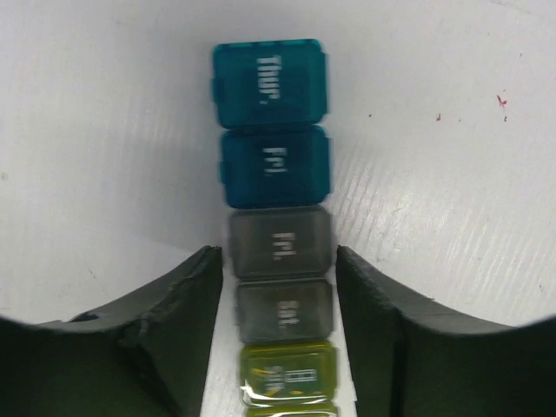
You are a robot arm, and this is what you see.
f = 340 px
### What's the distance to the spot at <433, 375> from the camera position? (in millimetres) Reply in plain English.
Seen from the camera, the spot at <433, 375> lies at a depth of 55 mm.

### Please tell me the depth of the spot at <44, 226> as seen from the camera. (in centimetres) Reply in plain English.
Relative to the camera, the spot at <44, 226> sits at a depth of 14.8 cm.

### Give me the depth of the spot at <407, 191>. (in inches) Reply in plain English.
Looking through the camera, the spot at <407, 191> is about 5.9 in away.

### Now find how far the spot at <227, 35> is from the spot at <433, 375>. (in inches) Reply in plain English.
The spot at <433, 375> and the spot at <227, 35> are 5.3 in apart.

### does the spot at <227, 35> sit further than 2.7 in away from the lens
yes

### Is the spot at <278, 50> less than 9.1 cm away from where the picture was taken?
no

